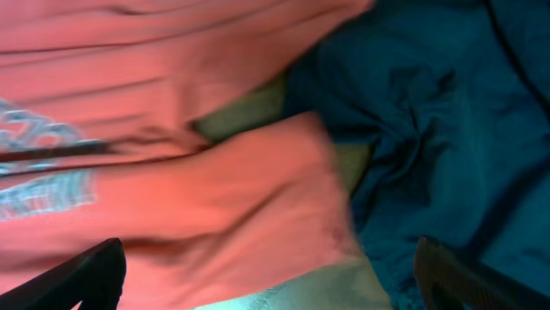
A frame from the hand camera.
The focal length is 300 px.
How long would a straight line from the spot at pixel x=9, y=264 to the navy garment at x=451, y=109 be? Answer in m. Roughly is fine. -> They're about 0.45 m apart.
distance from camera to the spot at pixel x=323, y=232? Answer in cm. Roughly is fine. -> It's 29 cm away.
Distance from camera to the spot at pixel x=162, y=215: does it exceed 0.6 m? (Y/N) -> N
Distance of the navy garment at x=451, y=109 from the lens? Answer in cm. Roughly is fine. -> I'd say 27 cm.
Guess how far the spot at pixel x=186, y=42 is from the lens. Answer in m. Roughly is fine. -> 0.31 m, roughly.
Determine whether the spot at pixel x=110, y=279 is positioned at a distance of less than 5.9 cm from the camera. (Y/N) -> N
